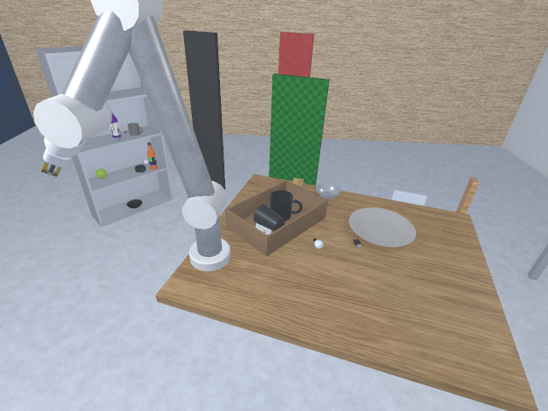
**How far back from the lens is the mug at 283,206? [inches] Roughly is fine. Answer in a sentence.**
It's 43in away.

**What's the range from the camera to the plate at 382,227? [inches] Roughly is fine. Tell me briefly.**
Roughly 44in from the viewpoint.

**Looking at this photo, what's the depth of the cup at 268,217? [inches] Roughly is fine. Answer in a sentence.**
That's 41in.

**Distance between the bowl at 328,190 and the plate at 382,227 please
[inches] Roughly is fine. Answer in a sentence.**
The distance is about 11in.

